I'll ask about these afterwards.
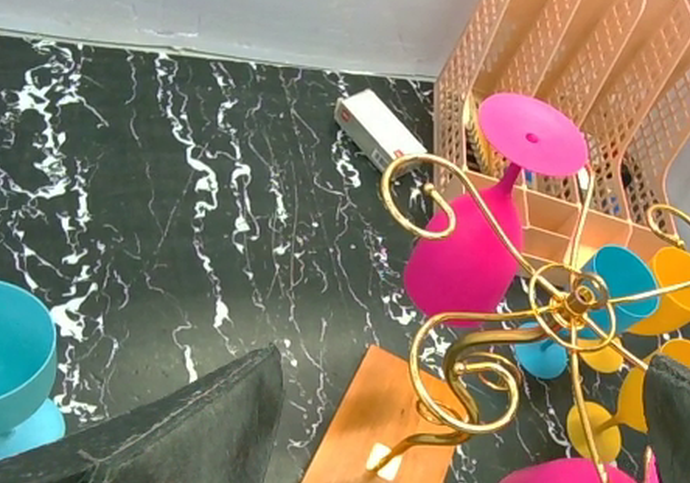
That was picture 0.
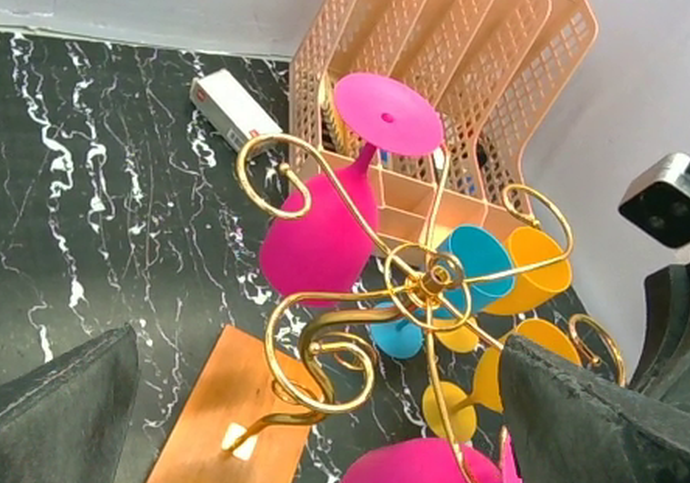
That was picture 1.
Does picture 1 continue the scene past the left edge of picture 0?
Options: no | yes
no
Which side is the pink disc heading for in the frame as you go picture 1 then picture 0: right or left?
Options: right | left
right
